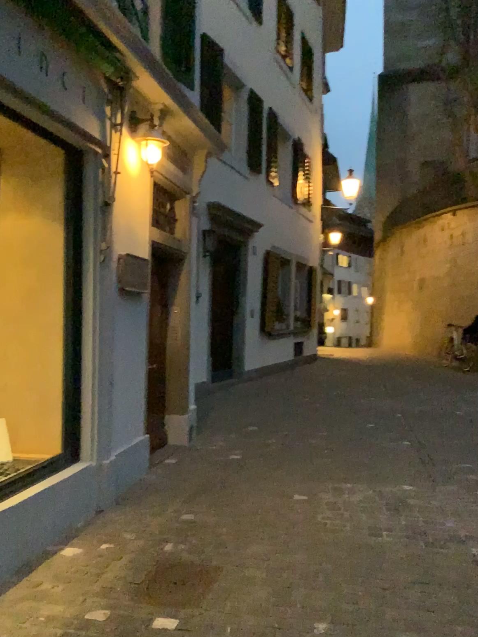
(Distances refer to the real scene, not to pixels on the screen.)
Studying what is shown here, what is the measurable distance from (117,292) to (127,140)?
44.0 inches

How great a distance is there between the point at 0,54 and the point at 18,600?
253 centimetres

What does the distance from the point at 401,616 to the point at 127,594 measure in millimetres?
1286

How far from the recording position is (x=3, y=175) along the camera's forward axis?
4.39 m

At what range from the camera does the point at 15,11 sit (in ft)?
10.5

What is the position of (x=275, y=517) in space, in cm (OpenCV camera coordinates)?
(24, 132, 433)

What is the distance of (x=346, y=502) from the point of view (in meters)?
4.70

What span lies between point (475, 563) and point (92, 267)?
2939 millimetres

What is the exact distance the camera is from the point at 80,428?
4.33 meters

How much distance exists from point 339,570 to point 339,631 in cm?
68

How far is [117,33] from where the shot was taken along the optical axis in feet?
13.3

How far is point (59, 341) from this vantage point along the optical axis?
4335mm

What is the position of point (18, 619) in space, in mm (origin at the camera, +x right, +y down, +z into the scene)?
(-954, 1305, 2862)

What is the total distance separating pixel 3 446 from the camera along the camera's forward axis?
4.42 metres

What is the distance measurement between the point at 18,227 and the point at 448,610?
346 cm

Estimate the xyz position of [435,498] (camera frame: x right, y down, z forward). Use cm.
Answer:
(146, 134, 481)

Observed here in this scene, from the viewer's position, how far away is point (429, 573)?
137 inches

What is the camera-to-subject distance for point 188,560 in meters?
3.56
